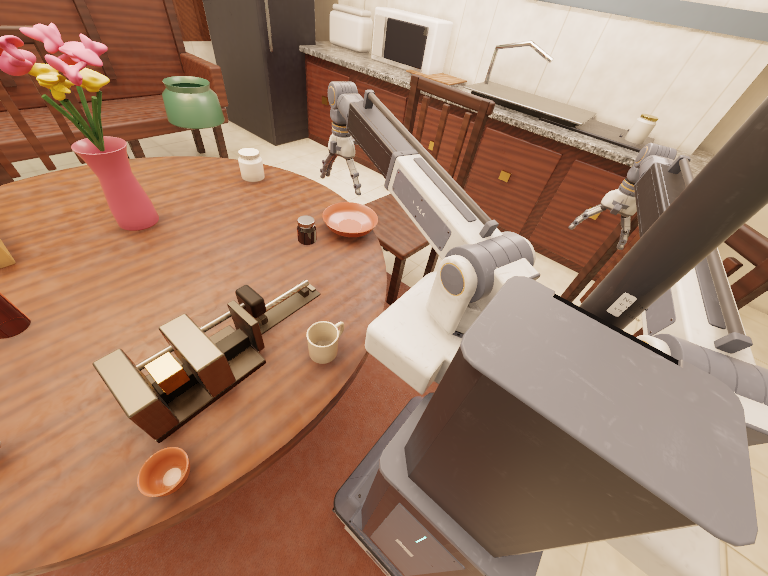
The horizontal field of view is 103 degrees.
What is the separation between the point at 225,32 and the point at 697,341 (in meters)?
4.27

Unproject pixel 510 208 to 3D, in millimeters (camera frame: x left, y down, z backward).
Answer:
(-1095, -688, -2626)

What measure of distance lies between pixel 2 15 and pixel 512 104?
3.39 metres

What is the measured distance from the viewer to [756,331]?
2.34 metres

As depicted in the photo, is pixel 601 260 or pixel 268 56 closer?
pixel 601 260

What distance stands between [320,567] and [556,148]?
2754 millimetres

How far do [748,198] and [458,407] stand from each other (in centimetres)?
29.7

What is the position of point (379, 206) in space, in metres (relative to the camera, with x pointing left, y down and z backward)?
(0.029, -0.533, -1.983)

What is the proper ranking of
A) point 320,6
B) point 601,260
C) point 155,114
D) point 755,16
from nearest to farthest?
point 601,260 < point 755,16 < point 155,114 < point 320,6

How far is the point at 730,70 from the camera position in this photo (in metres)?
1.89

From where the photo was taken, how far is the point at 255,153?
132.8 cm

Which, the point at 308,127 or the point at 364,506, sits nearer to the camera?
the point at 364,506

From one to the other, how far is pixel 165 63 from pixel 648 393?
12.161ft

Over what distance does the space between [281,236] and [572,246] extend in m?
2.33

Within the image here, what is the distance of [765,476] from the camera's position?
61.20 inches

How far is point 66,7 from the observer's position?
2039 millimetres

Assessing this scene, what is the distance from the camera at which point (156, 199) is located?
120.3cm

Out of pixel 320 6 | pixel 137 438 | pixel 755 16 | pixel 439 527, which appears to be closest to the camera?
pixel 439 527

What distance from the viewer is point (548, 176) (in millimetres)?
2319

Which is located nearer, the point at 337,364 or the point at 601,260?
the point at 337,364

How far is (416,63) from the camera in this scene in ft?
9.09

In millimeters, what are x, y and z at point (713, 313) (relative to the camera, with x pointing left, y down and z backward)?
(-491, 38, -452)

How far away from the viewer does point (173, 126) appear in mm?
2438
